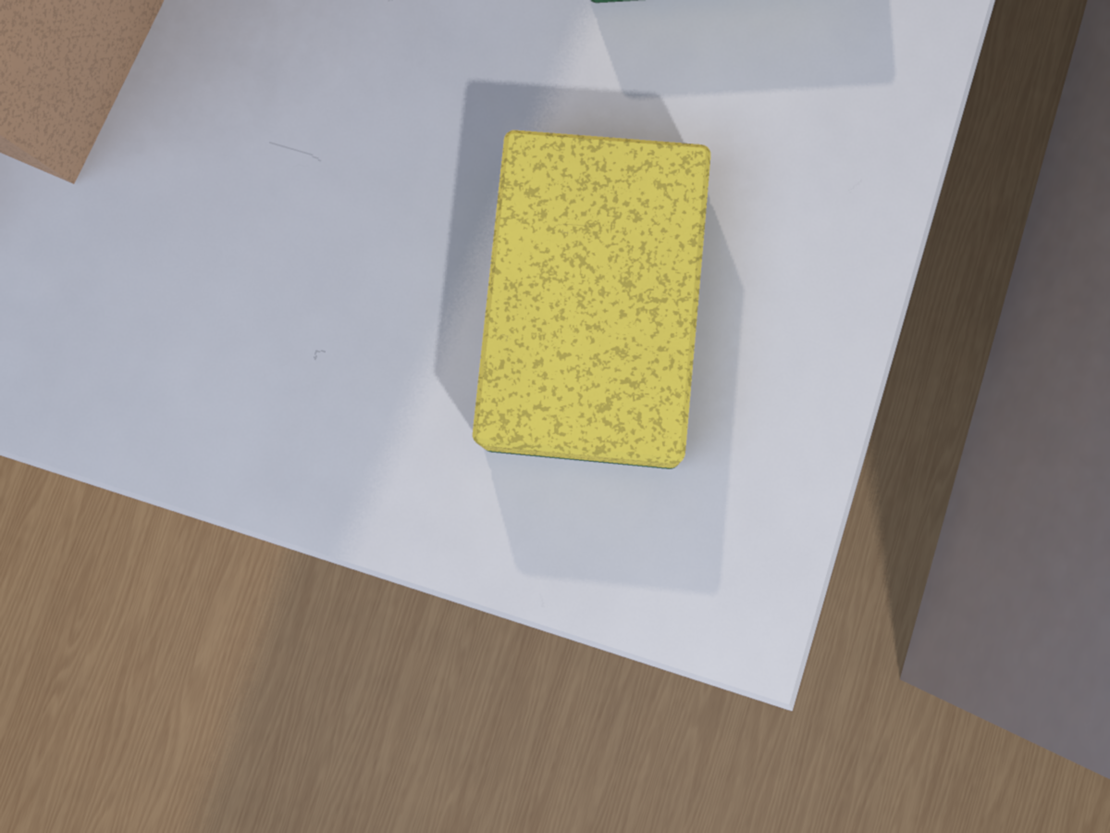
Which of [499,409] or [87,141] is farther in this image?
[87,141]

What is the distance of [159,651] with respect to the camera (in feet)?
3.937

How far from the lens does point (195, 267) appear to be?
0.405 metres

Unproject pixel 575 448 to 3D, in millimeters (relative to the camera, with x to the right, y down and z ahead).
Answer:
(7, 10, 359)

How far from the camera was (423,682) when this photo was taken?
1.182 metres

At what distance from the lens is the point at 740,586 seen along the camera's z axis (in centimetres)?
38.2

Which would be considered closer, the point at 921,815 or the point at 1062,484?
the point at 1062,484

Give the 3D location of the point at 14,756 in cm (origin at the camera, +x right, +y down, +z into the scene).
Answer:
(-59.3, 37.3, 119.5)

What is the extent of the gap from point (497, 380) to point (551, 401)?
0.019 m

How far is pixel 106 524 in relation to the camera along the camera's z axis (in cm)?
121.9

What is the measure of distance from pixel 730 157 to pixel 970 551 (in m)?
0.773

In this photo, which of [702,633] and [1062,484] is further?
[1062,484]

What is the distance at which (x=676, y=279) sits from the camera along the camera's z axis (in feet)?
1.191

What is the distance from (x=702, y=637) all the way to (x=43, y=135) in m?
0.290

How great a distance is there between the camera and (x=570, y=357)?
0.362 metres

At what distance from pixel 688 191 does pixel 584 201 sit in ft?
0.116

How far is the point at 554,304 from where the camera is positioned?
1.195ft
